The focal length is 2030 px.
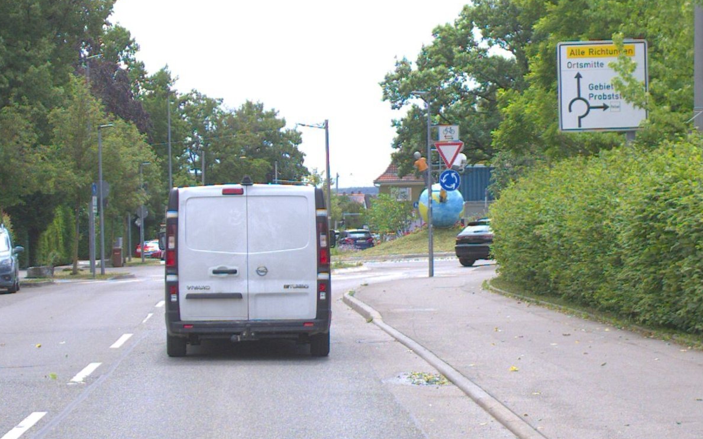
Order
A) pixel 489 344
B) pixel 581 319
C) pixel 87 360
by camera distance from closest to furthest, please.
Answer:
pixel 87 360
pixel 489 344
pixel 581 319

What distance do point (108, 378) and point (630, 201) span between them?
1064 cm

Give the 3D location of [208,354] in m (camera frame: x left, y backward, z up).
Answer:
(1.57, -22.24, -1.48)

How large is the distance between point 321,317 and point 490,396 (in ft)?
15.2

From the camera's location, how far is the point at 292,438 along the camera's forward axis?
13.9 metres

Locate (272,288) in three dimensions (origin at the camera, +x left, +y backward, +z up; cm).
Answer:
(84, -2165, -73)

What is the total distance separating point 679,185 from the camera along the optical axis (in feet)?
80.3

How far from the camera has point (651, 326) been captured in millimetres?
25024

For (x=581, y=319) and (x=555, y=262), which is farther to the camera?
(x=555, y=262)

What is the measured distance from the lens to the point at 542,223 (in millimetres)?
37210

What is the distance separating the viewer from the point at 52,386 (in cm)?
1818

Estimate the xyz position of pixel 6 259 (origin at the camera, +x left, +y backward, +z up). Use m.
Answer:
(8.49, -49.70, -0.97)

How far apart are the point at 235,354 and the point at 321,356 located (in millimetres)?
1054

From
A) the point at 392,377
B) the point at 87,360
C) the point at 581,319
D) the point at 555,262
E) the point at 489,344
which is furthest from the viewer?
the point at 555,262

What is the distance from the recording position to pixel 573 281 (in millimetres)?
35142

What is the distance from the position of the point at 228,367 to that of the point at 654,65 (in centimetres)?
1575

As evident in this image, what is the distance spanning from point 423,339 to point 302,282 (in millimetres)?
3423

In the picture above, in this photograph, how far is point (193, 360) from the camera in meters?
21.3

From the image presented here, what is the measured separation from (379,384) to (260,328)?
11.1ft

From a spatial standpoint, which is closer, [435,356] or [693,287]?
[435,356]

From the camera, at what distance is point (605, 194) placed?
96.3 ft

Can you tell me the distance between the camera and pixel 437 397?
17.0 meters
